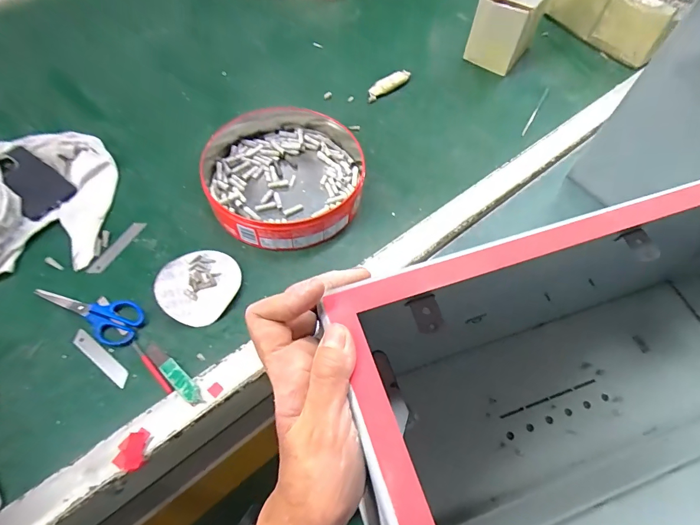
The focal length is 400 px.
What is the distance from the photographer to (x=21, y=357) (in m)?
0.510

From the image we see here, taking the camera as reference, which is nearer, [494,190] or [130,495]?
[130,495]

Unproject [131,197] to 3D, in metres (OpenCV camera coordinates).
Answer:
(-0.352, -0.105, 0.643)

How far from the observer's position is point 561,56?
0.866 metres

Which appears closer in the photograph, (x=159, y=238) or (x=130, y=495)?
(x=130, y=495)

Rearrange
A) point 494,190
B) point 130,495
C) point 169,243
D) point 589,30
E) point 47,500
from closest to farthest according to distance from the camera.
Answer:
1. point 47,500
2. point 130,495
3. point 169,243
4. point 494,190
5. point 589,30

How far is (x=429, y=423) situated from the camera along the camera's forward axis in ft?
1.609

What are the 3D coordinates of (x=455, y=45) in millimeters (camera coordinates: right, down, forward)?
(228, -466, 856)

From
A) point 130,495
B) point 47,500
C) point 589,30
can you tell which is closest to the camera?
point 47,500

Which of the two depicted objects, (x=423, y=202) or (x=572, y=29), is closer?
(x=423, y=202)

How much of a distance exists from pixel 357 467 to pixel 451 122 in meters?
0.684

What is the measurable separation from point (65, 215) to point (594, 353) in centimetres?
79.0

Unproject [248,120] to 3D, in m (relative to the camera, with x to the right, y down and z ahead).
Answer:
(-0.180, -0.252, 0.707)

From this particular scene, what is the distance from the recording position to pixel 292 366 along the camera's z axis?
0.670 ft

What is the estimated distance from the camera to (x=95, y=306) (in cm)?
53.9

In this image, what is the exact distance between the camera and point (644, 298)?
568mm

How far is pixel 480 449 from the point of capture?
0.476 m

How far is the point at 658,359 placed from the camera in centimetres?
52.8

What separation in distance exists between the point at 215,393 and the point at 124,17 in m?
1.024

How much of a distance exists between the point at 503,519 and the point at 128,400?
458 millimetres

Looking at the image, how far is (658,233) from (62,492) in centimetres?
74.7

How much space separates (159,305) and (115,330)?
6.6cm

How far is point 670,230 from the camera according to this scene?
1.579 ft
